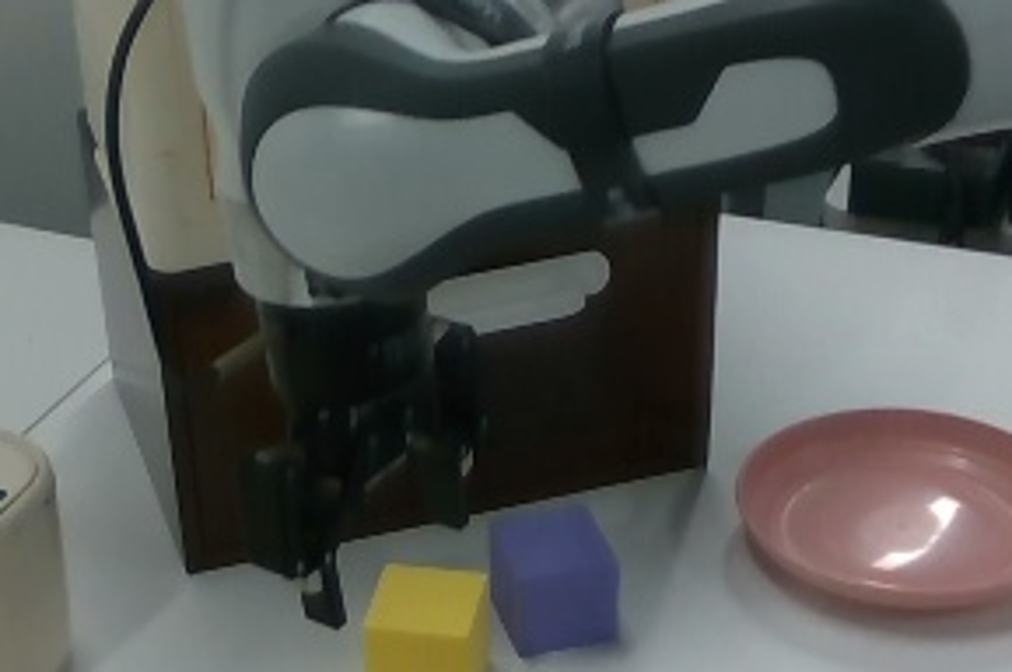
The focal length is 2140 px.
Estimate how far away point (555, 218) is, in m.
0.72
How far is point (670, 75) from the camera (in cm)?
67.8
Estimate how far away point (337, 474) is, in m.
0.96
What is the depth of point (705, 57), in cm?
67.1
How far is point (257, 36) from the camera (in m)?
0.84
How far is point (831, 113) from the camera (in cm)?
66.4
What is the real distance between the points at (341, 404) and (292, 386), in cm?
2.4
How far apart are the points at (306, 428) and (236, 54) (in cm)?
18.3
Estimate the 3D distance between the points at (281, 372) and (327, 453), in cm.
4.1
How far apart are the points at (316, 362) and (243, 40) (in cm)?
15.2
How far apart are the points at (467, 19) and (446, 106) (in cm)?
6.2
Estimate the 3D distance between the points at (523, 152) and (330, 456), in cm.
26.5
